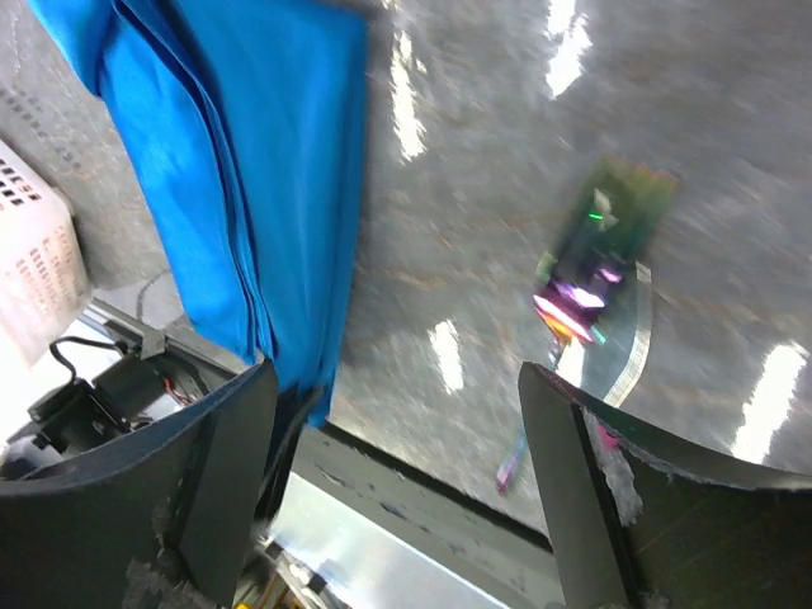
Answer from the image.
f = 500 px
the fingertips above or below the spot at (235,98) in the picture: below
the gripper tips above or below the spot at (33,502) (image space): above
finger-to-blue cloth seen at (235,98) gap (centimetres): 13.8
